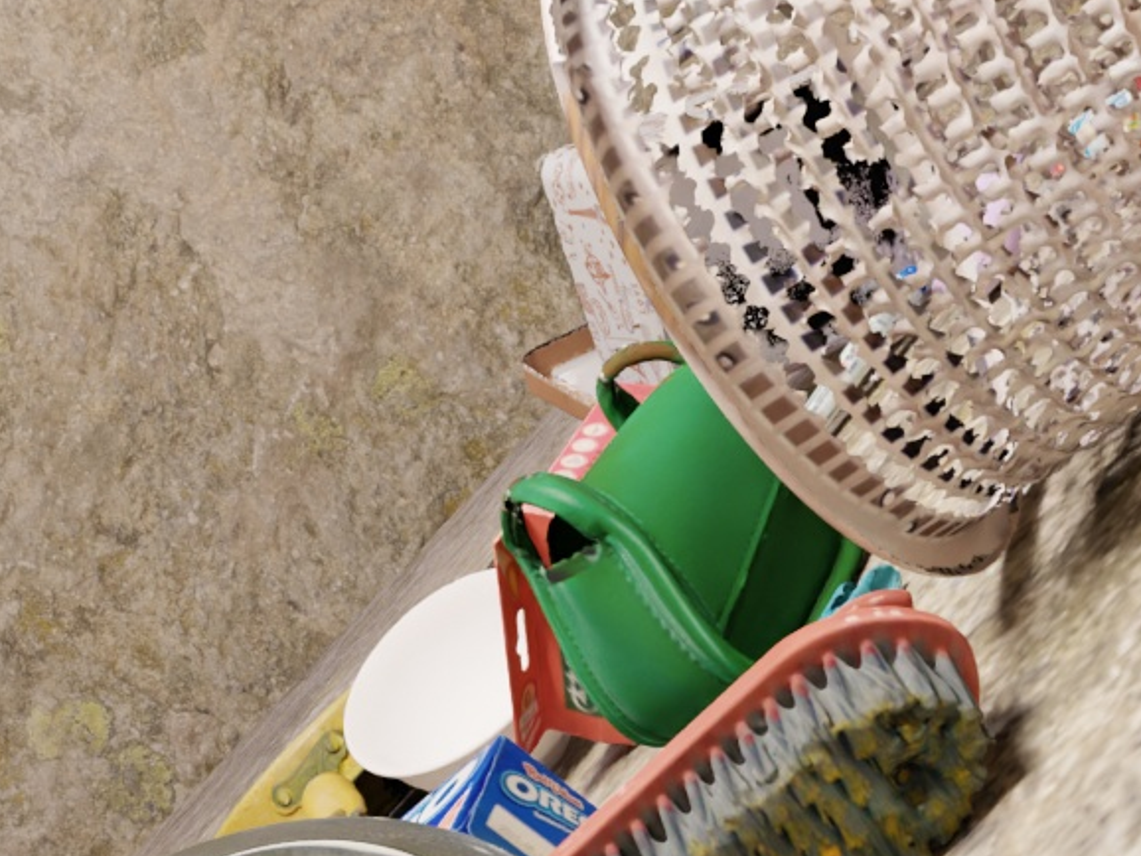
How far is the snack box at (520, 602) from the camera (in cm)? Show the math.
Endpoints: (590, 410), (608, 745)
True size ≈ 13.7 cm
Size in pixels = √((608 − 590)² + (745 − 410)²) = 335 px
Focal length ≈ 1810 px
Depth = focal length × true size ÷ size in pixels = 1810 × 13.7 ÷ 335 = 74.0 cm
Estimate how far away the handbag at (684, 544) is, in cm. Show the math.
Endpoints: (606, 364), (835, 608)
True size ≈ 11.8 cm
Size in pixels = √((835 − 606)² + (608 − 364)²) = 335 px
Depth = focal length × true size ÷ size in pixels = 1810 × 11.8 ÷ 335 = 63.8 cm
